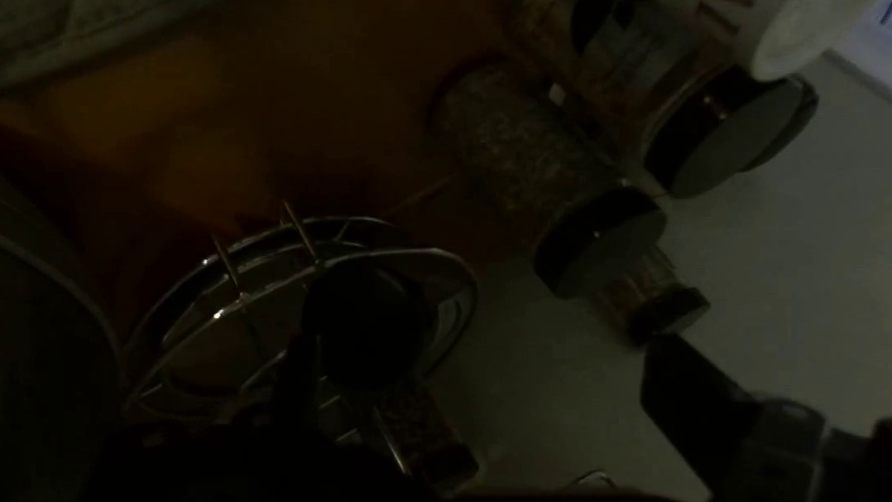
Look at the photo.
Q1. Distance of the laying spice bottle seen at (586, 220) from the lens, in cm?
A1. approx. 19.3 centimeters

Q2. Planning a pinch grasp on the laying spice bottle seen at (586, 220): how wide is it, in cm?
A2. approx. 3.6 centimeters

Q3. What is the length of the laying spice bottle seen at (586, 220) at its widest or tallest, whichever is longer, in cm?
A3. approx. 9.7 centimeters

